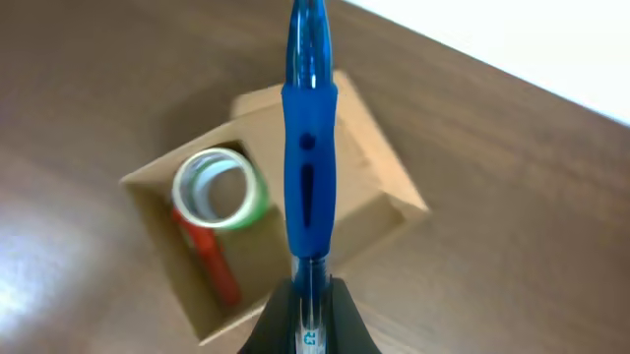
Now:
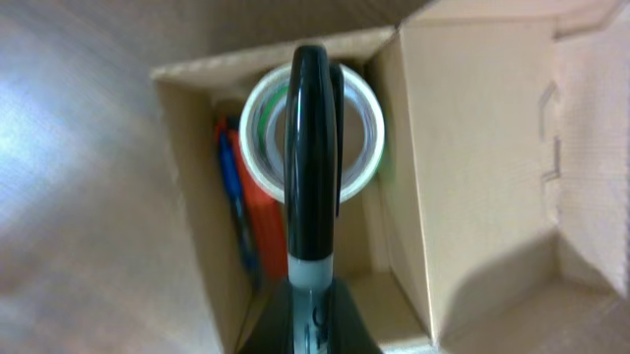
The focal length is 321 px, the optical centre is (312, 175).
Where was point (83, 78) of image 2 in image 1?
[84, 193]
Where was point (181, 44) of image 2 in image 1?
[143, 163]
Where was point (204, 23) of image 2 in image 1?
[155, 148]
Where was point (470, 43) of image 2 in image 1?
[280, 126]
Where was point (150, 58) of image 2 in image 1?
[125, 174]
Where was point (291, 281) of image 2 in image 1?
on the gripper
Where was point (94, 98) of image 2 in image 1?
[90, 204]
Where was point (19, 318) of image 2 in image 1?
out of view
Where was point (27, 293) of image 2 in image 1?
out of view
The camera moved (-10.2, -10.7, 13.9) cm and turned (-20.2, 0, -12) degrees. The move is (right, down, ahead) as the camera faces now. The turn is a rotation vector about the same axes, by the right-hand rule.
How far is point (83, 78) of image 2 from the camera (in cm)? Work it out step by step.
Match in image 1: (84, 193)
Lens distortion: small
Corrected for the turn = (84, 193) rotated by (20.2, 0, 12) degrees = (81, 25)
Disparity in y = 25 − 78 = -53 px
Pixels from centre = 25 − 175 = -150 px
Depth = (focal length × move down − pixels from centre × move ahead) ÷ disparity = (321 × (-10.7) − (-150) × 13.9) ÷ (-53) = (-3434.7 − (-2085)) ÷ (-53) = -1349.7 ÷ (-53) = 25.5 cm
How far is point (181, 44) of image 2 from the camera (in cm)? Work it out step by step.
Match in image 1: (143, 163)
Lens distortion: small
Corrected for the turn = (143, 163) rotated by (20.2, 0, 12) degrees = (145, 4)
Disparity in y = 4 − 44 = -40 px
Pixels from centre = 4 − 175 = -171 px
Depth = (focal length × move down − pixels from centre × move ahead) ÷ disparity = (321 × (-10.7) − (-171) × 13.9) ÷ (-40) = (-3434.7 − (-2376.9)) ÷ (-40) = -1057.8 ÷ (-40) = 26.4 cm
